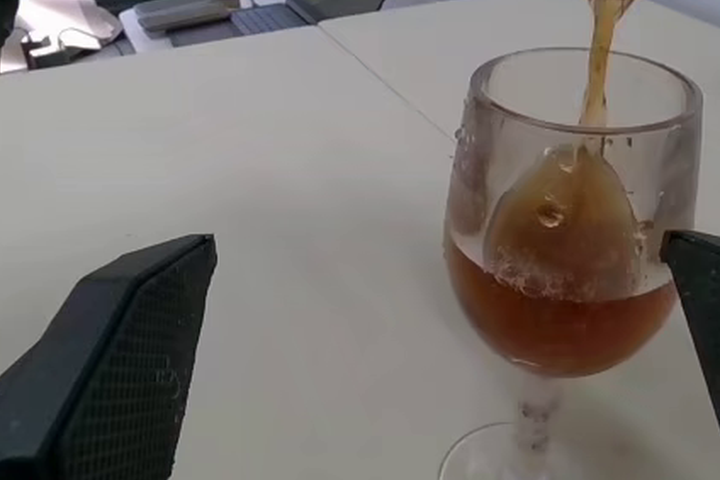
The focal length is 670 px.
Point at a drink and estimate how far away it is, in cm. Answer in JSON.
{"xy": [562, 312], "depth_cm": 17.3}
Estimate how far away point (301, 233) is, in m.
0.387
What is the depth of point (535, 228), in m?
0.170
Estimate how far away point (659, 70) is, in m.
0.181
